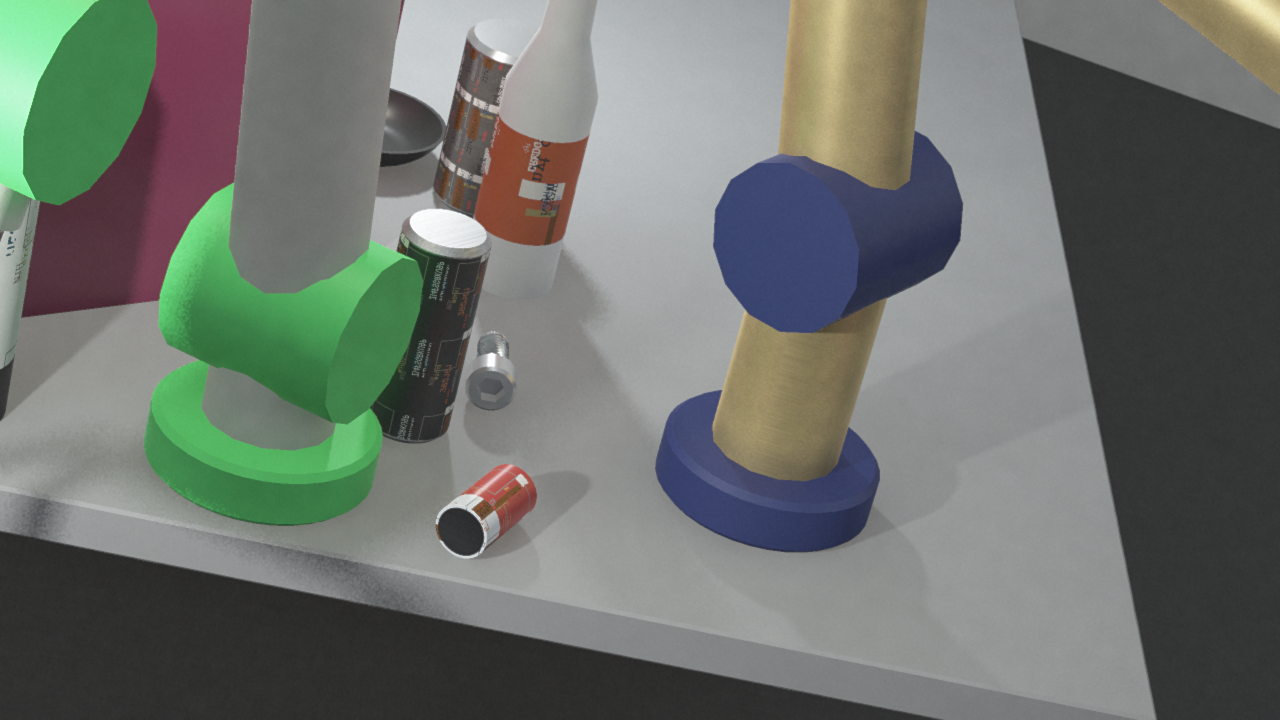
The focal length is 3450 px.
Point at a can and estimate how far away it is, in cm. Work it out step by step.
Location: (437, 326)
Opposite edges: (401, 441), (452, 211)
Apparent size = √((452 − 401)² + (441 − 211)²) = 236 px
Actual size ≈ 14.0 cm
Depth = focal length × actual size ÷ apparent size = 3450 × 14.0 ÷ 236 = 204.7 cm
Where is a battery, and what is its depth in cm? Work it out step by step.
Location: (486, 511)
Opposite edges: (468, 488), (504, 533)
Apparent size = √((504 − 468)² + (533 − 488)²) = 58 px
Actual size ≈ 3.3 cm
Depth = focal length × actual size ÷ apparent size = 3450 × 3.3 ÷ 58 = 196.3 cm
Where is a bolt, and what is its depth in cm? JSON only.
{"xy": [491, 374], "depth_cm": 207.9}
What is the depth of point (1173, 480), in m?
4.103
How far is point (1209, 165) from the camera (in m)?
4.930
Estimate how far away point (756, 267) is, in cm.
196.8
